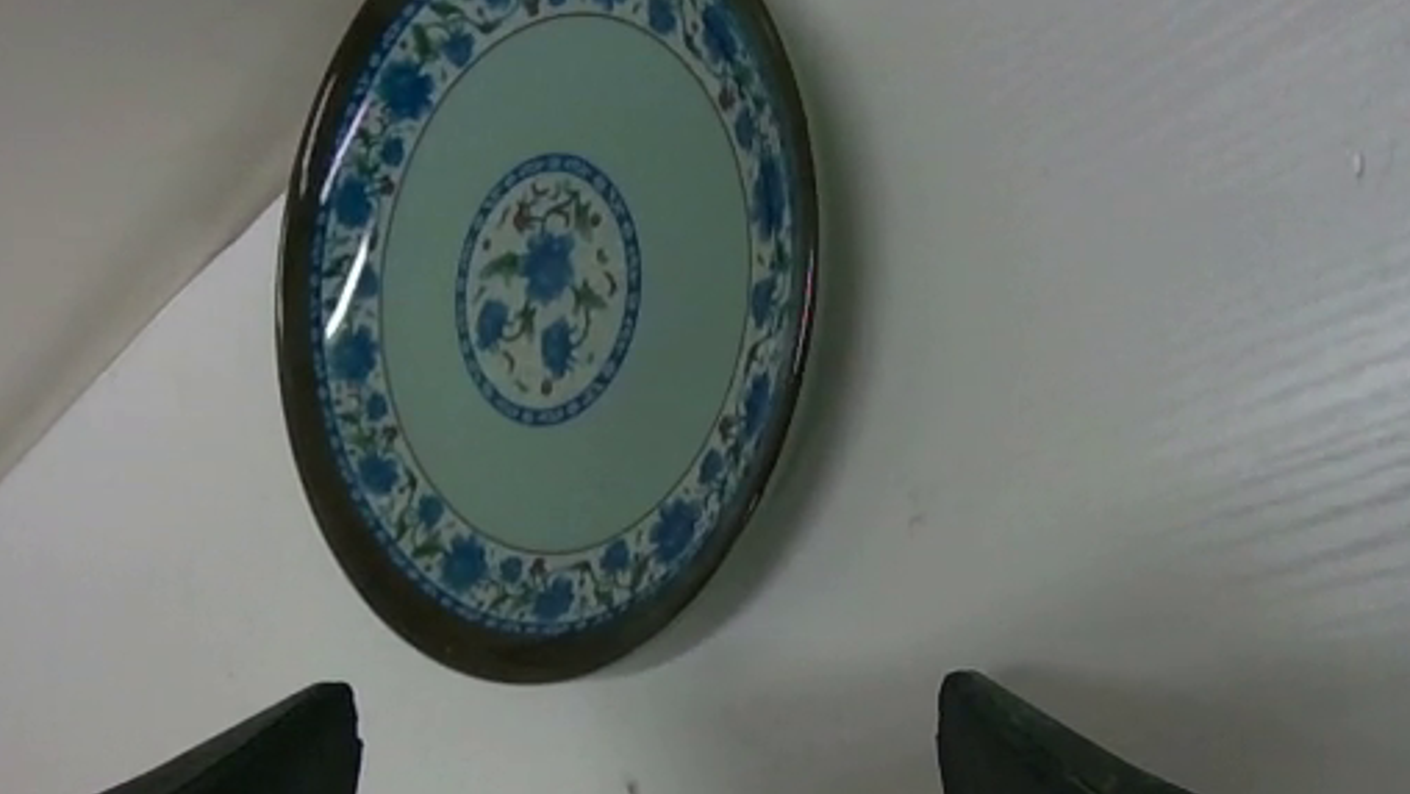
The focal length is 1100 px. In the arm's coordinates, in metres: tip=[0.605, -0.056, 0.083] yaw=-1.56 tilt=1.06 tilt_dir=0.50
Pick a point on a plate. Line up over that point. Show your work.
Plate: pixel (548, 259)
Spot straight below the gripper: (840, 670)
Error right in the picture ≈ -0.060 m
Error up in the picture ≈ 0.080 m
Picture right, in the arm's axes = (cos(yaw), sin(yaw)) = (cos(-1.56), sin(-1.56)) = (0.011, -1.000)
Picture up, in the arm's axes = (-sin(yaw), cos(yaw)) = (1.000, 0.011)
Move = error right · picture right + error up · picture up = -0.060 · (0.011, -1.000) + 0.080 · (1.000, 0.011) = (0.079, 0.061) m
Target = tip + move = (0.605, -0.056) + (0.079, 0.061) = (0.684, 0.005) m
Distance to move = √(0.079² + 0.061²) = 0.100 m
Lined up before the move (within 0.02 m)? 0.100 ≥ 0.02, so no
